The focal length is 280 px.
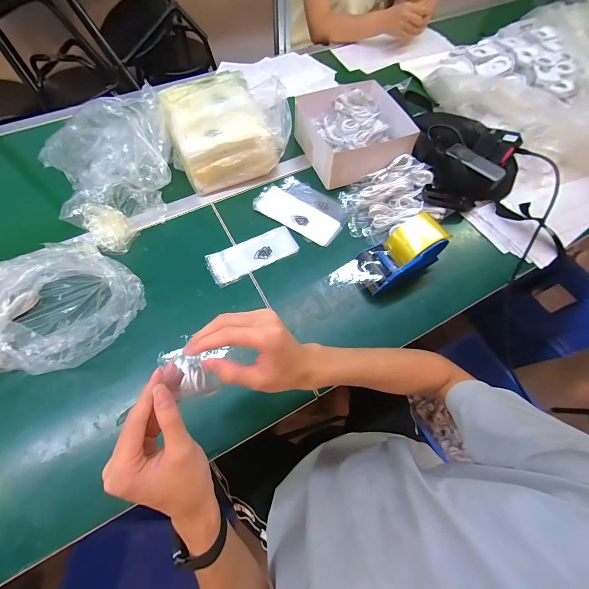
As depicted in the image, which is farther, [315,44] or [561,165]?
[315,44]

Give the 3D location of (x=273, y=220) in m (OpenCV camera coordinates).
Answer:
(-0.044, -0.154, 0.574)

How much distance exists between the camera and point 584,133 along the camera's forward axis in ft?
2.16

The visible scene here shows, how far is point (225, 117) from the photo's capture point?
21.21 inches

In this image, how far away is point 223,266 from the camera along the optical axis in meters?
0.53

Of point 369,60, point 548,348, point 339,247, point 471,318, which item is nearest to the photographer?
point 339,247

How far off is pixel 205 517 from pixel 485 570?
0.738ft

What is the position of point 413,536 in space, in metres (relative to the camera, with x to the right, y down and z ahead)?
(0.105, 0.214, 0.245)

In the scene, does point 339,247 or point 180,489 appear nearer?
point 180,489

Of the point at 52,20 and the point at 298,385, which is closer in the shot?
the point at 298,385

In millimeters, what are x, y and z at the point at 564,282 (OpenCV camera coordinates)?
(914, -41, 938)

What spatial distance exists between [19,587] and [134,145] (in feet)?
4.74

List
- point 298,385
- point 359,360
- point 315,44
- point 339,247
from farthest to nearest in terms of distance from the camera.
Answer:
point 315,44, point 339,247, point 359,360, point 298,385

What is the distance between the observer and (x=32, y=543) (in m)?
0.35

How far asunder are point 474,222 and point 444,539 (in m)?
0.56

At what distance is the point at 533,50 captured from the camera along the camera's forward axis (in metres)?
0.73

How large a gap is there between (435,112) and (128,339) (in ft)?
2.95

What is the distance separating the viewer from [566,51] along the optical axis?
747 mm

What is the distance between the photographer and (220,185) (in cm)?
59.4

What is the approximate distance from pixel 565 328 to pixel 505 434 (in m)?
1.05

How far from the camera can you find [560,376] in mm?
1417

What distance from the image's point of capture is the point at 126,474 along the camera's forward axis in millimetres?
219

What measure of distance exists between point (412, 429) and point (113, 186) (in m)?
0.84
